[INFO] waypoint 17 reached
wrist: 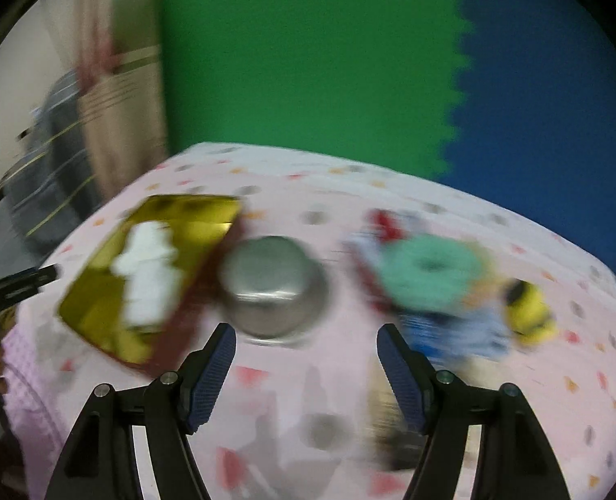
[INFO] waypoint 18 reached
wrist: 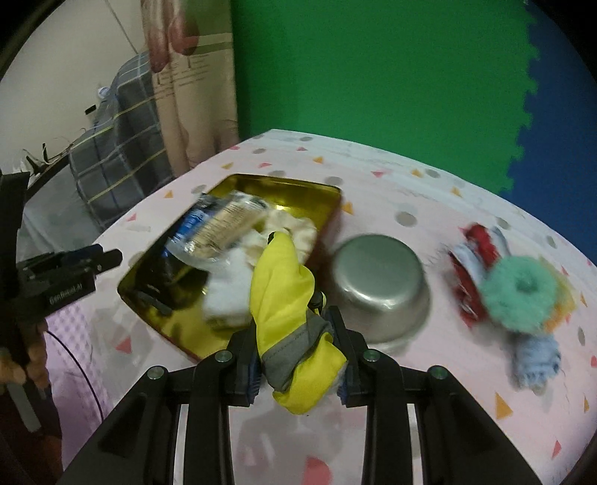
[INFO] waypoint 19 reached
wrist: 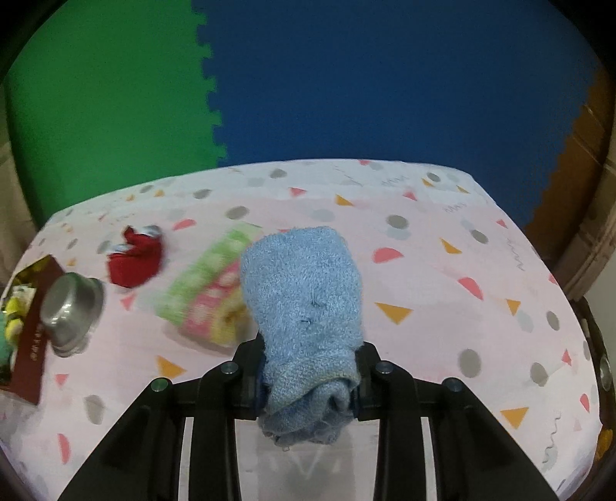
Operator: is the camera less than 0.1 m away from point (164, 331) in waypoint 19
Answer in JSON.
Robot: {"value": false}
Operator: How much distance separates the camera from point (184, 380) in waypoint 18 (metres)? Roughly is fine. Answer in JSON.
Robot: {"value_m": 0.07}
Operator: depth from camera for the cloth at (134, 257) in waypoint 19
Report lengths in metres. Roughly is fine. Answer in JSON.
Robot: {"value_m": 0.22}
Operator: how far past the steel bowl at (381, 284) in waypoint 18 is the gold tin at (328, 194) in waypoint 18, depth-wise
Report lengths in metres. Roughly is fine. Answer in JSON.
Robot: {"value_m": 0.10}
